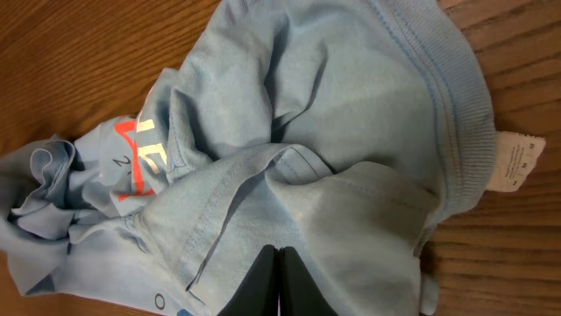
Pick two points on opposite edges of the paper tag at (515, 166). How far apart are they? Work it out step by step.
True size ≈ 2.6 cm
Opposite edges: (510, 191), (522, 134)
Apparent size = √((522 - 510)² + (191 - 134)²) = 58 px
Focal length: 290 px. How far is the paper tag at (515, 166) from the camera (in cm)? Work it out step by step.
Distance from the camera = focal length · true size / apparent size = 290 · 2.6 / 58 = 13.0 cm
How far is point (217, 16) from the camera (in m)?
0.137
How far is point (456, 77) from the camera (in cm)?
12.8
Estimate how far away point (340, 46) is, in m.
0.151
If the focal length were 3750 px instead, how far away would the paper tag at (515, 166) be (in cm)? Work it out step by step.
Distance from the camera = focal length · true size / apparent size = 3750 · 2.6 / 58 = 168.1 cm
